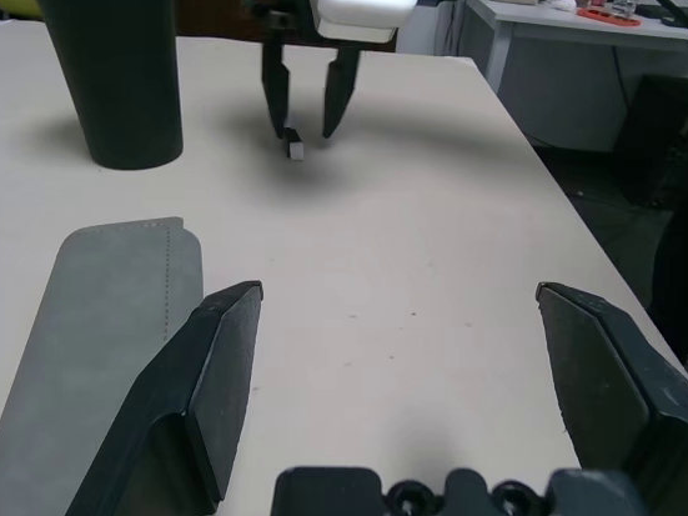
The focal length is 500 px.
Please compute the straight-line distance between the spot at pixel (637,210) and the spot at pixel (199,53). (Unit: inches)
79.5 inches

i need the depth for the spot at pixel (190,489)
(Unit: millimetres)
83 millimetres

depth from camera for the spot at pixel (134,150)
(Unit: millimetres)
318 millimetres

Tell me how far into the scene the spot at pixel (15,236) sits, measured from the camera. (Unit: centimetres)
25.7 centimetres

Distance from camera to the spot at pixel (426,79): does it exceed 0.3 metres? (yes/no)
Yes

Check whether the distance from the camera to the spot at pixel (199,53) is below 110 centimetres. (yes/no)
Yes

